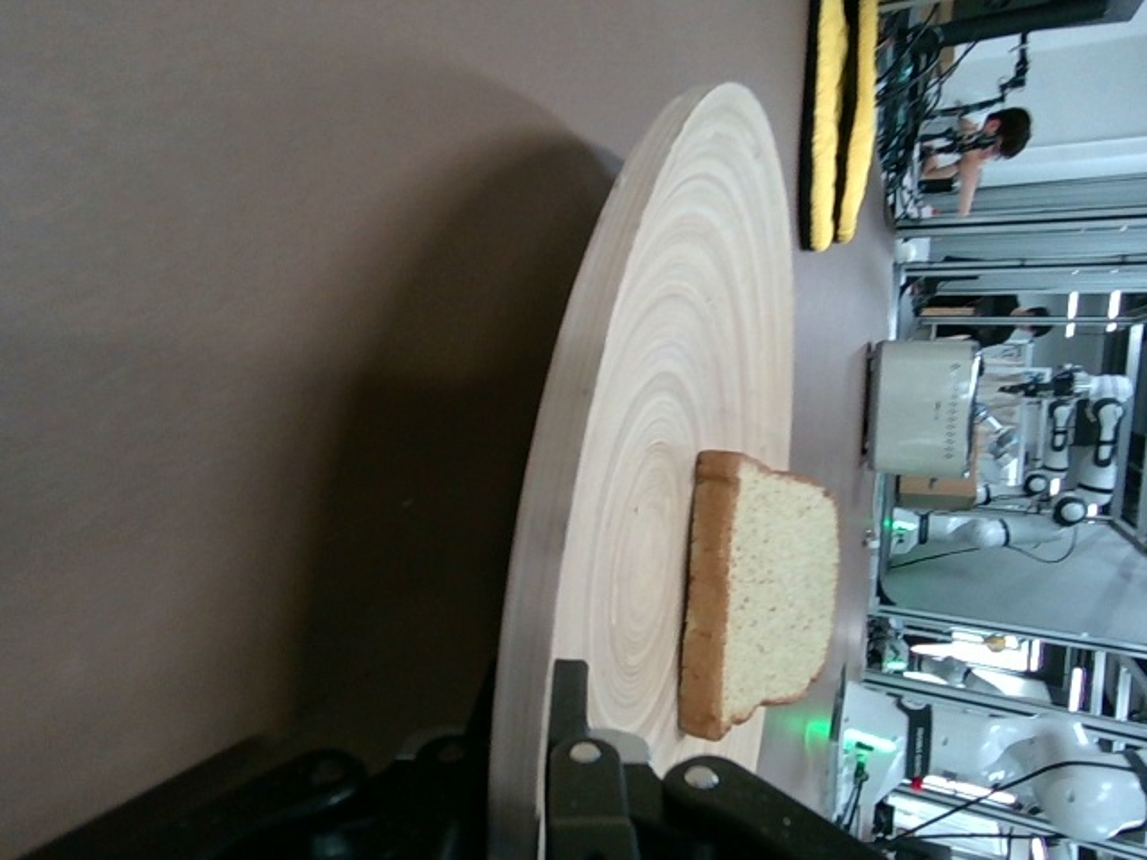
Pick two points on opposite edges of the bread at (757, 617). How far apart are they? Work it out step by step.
Physical size: about 10.5 cm
Endpoints: (749, 719), (770, 471)
Size in pixels = sqrt((770 - 749)^2 + (719 - 471)^2) = 249 px
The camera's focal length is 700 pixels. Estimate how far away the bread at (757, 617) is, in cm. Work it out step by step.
Distance = focal length * physical size / size in pixels = 700 * 10.5 / 249 = 29.5 cm
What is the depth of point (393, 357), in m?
0.151
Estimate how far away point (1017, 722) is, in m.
1.092
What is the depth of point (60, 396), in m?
0.093
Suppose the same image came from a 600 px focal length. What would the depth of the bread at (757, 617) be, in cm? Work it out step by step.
Distance = focal length * physical size / size in pixels = 600 * 10.5 / 249 = 25.3 cm
